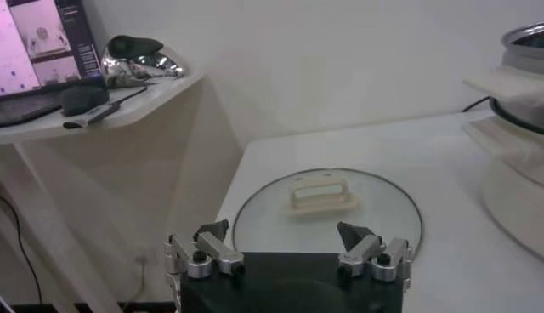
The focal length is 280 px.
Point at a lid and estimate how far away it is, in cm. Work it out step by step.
Pixel: (290, 216)
Opposite edges: (240, 210), (417, 210)
Apparent size = 417 - 240 = 177 px
True size ≈ 28.1 cm
Distance = focal length * true size / apparent size = 280 * 28.1 / 177 = 44.5 cm
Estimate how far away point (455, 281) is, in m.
0.307
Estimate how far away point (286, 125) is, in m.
0.741
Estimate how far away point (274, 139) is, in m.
0.737
